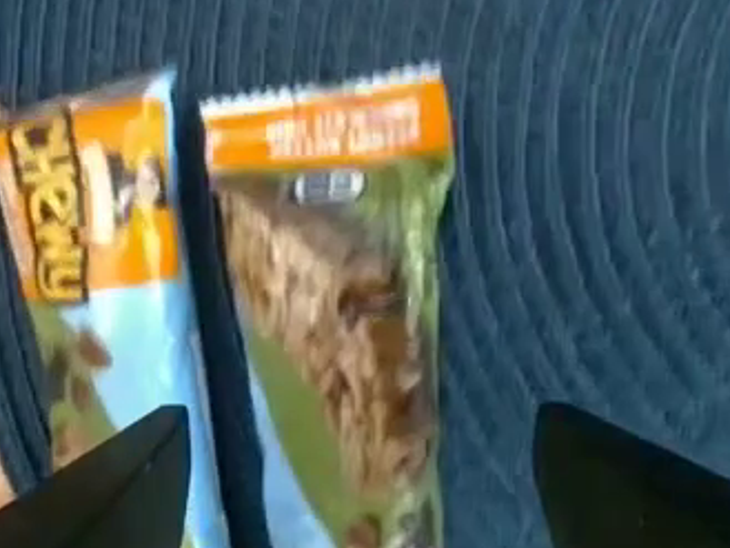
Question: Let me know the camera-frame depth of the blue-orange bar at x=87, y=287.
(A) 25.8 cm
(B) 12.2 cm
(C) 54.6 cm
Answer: B

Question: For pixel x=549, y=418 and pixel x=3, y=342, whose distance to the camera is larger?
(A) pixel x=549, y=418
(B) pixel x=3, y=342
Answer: B

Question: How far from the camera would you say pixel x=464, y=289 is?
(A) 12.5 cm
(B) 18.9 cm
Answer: A

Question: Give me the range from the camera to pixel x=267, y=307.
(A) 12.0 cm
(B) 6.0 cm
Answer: A

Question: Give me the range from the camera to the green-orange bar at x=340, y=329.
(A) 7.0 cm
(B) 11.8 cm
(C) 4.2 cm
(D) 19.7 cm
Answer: B

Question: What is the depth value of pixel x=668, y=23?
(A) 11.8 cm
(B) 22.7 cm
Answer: A

